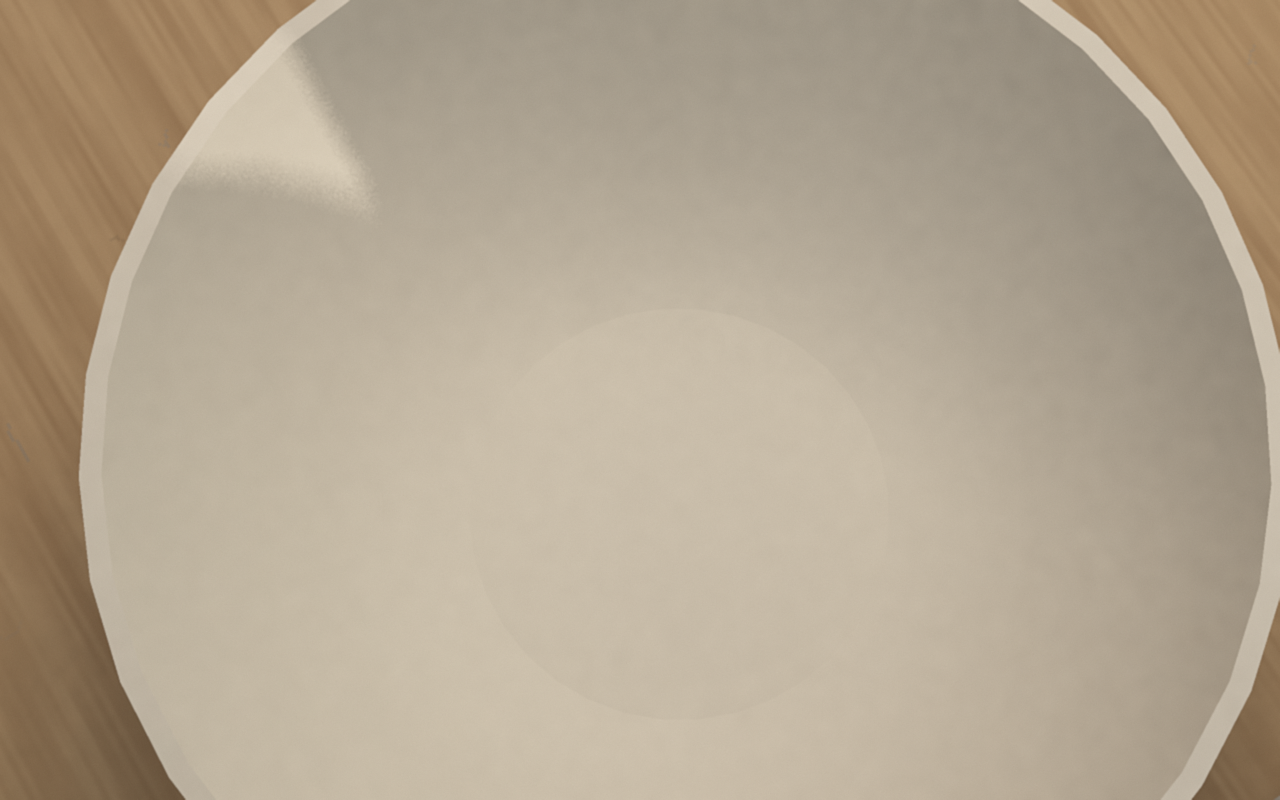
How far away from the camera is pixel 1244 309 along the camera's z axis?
0.308m

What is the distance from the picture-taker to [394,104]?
33.8 centimetres

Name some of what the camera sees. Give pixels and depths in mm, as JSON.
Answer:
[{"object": "bowl", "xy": [684, 413], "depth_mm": 358}]

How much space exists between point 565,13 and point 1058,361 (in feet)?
0.299

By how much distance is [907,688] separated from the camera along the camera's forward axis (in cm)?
34.5

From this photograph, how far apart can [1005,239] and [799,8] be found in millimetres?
47

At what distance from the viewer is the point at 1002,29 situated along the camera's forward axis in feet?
1.066

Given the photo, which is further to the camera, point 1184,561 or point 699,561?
point 699,561

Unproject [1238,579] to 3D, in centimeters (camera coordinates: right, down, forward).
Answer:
(8.0, 2.4, 30.4)

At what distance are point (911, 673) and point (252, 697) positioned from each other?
0.328 ft

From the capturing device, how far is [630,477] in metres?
0.356

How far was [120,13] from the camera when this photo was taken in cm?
38.0

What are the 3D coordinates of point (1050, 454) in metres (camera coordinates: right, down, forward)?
(0.062, 0.008, 0.344)

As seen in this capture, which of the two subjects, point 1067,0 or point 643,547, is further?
point 1067,0

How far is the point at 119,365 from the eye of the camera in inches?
12.10

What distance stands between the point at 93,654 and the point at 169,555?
0.153 feet

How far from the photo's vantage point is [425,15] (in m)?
0.330
